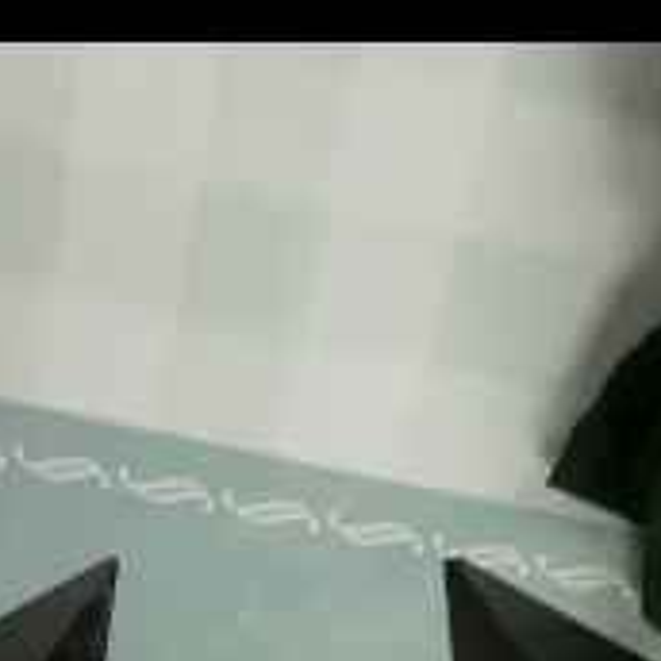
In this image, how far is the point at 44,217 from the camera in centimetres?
27.0

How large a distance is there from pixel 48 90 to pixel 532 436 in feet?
0.603

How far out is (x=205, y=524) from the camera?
297 millimetres

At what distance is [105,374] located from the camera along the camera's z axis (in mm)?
283

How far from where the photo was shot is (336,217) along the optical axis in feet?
0.888

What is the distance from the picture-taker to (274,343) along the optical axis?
0.922 ft

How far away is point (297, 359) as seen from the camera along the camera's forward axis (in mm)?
283

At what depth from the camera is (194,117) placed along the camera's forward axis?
262mm

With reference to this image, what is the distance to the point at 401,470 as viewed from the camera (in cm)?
29.3

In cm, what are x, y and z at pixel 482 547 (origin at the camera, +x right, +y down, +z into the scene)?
(5.2, 7.5, 30.1)

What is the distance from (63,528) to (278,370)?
0.311 feet

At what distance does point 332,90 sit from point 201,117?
3.9cm

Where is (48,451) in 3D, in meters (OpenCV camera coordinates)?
(-0.095, 0.041, 0.289)

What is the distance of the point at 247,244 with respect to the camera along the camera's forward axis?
27.2 centimetres

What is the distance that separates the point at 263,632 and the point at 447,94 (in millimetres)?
190

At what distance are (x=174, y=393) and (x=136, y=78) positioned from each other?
3.81 inches

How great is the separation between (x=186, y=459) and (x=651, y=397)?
0.148m

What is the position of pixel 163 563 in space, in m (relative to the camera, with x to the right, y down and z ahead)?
(-0.058, 0.081, 0.300)
